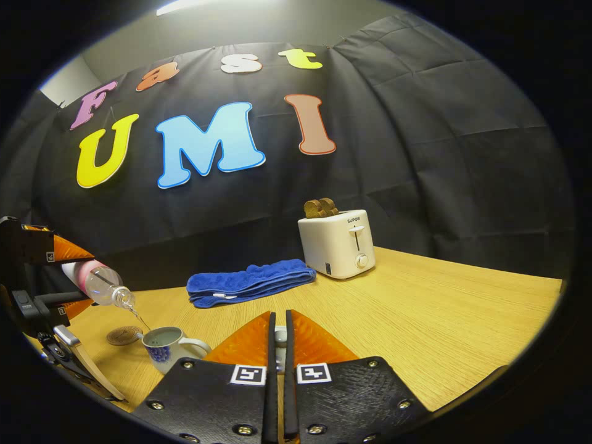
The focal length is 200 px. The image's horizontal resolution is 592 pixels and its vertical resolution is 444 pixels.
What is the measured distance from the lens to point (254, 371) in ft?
0.20

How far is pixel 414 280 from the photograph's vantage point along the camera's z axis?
33.5 cm

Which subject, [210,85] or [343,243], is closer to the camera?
[343,243]

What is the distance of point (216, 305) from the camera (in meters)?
0.40

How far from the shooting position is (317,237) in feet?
1.64

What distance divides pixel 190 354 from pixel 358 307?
265 mm

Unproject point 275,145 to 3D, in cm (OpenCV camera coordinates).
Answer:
(-6.9, -31.6, 67.3)

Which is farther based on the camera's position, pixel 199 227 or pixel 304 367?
pixel 199 227

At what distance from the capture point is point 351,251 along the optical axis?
43.4 cm

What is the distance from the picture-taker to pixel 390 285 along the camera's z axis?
0.35 metres

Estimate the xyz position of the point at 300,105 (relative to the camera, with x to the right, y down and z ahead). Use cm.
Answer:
(2.9, -56.7, 71.8)

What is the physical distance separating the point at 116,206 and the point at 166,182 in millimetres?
238

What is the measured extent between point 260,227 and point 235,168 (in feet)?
0.80

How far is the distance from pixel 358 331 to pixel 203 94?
1.02 meters

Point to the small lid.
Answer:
(280, 336)

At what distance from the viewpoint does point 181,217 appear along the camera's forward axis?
581mm

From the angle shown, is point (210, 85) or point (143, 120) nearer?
point (143, 120)

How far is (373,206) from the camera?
747 mm
